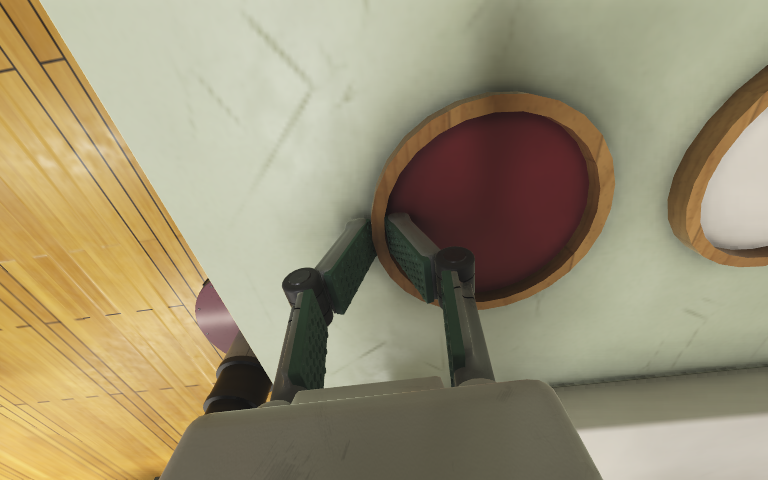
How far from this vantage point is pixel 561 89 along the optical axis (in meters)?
0.14

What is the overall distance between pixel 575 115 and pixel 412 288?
0.12m

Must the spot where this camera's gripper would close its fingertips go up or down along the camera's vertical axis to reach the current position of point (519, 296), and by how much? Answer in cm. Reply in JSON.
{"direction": "down", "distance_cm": 3.5}

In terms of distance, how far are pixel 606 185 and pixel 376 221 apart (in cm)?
11.8

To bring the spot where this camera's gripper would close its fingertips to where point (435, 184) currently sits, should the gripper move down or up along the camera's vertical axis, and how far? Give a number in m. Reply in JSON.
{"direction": "up", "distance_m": 0.031}

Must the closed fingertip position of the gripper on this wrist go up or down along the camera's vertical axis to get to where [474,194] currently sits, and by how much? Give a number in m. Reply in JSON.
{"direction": "up", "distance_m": 0.026}

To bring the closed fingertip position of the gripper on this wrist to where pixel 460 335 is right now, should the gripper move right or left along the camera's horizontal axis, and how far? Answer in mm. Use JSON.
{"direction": "right", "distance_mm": 24}

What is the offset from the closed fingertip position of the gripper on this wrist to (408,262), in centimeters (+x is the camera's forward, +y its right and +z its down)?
(-2.3, 1.3, 0.9)

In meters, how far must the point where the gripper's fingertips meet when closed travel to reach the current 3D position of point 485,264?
0.07

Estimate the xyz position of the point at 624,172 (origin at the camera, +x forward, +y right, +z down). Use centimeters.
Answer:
(15.6, 13.1, -3.7)

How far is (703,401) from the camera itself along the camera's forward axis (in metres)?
0.23

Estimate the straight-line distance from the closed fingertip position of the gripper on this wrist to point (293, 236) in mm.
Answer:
56

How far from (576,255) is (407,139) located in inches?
4.74

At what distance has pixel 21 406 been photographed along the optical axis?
1.65 metres

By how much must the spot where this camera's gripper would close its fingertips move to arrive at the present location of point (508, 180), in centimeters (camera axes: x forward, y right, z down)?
(-0.7, 6.8, -3.3)

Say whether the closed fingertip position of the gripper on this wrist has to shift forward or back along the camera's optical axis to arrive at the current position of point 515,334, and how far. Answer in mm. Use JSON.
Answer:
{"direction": "forward", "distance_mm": 65}

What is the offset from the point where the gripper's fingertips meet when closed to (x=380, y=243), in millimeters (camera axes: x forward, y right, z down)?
(2, 0, 1)

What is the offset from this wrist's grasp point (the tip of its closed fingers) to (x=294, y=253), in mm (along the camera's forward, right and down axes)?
(23, -55, 7)

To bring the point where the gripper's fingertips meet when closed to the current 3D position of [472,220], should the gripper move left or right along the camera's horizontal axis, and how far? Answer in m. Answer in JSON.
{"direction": "right", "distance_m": 0.053}

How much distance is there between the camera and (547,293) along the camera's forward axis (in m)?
0.20
